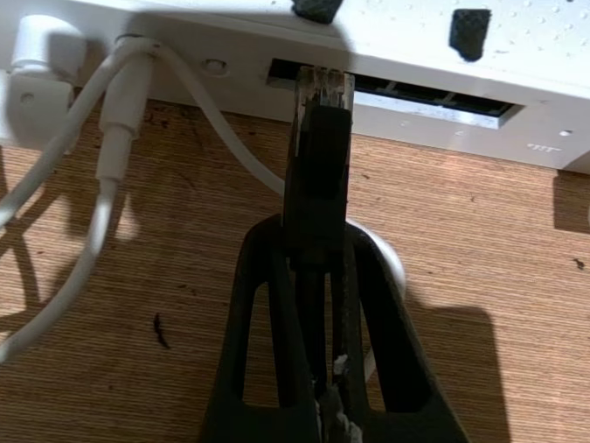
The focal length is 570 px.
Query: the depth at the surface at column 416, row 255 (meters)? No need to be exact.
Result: 0.14 meters
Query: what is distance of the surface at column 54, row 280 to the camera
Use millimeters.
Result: 125 millimeters
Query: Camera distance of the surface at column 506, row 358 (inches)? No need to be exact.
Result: 6 inches
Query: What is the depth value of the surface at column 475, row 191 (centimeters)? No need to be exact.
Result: 15 centimeters
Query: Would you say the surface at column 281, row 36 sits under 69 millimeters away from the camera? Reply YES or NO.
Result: NO
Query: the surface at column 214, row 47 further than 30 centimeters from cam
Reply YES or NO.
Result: NO
